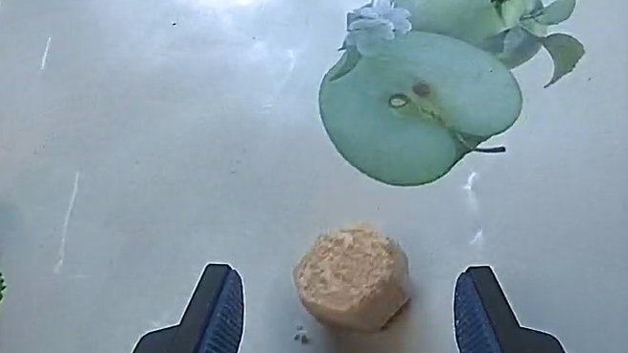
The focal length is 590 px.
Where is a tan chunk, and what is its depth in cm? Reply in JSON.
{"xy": [353, 274], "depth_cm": 12.7}
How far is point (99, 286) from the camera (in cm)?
15.6
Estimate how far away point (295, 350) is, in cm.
13.6
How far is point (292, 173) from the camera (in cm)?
16.9
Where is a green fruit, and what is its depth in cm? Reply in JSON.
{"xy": [406, 110], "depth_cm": 17.5}
